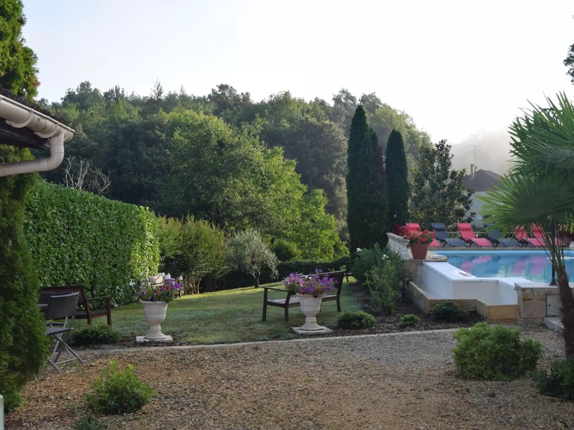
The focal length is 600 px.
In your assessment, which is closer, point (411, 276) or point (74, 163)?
point (411, 276)

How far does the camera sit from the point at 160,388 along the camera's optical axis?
551 centimetres

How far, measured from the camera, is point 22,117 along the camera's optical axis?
3521 millimetres

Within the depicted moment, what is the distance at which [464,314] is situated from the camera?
353 inches

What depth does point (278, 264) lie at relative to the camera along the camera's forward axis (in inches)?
794

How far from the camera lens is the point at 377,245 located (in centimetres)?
1364

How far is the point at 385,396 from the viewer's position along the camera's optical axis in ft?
16.7

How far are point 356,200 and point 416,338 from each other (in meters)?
8.04

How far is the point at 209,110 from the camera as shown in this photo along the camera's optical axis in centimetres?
4083

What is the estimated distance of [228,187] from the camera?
78.5 ft

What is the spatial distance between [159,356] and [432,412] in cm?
351

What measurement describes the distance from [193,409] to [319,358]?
2.22 metres

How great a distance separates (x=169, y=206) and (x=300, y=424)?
22508mm

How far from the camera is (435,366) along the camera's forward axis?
6.22 m

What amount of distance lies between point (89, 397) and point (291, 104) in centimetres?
4109

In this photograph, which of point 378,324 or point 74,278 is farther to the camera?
point 74,278

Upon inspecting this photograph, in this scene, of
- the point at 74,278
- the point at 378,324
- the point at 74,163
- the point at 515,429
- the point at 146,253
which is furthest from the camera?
the point at 74,163

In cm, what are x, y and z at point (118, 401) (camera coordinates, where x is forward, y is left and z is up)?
(469, 132, -146)

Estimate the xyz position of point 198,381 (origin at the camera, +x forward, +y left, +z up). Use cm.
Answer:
(578, 86, -161)

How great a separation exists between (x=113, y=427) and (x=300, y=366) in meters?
2.46

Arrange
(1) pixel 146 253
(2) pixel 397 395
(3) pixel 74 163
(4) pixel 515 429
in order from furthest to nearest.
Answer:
(3) pixel 74 163
(1) pixel 146 253
(2) pixel 397 395
(4) pixel 515 429

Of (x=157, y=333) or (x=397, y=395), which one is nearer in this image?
(x=397, y=395)

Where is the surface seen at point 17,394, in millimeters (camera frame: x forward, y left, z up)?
(4829, 2184, -1460)
